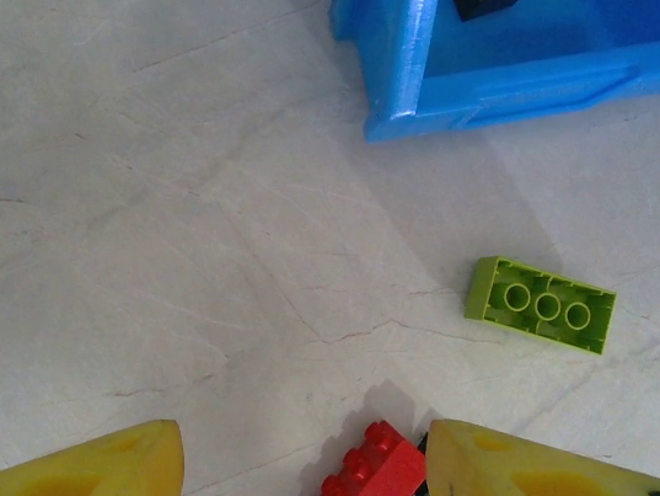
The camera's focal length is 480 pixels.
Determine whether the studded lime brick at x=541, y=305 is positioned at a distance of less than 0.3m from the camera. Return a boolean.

true

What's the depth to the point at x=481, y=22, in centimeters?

25.9cm

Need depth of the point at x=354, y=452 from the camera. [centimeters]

22.4cm

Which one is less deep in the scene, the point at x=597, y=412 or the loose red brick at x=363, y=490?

the loose red brick at x=363, y=490

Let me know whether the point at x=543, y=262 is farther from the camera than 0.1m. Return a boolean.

true

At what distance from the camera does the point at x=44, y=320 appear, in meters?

0.212m

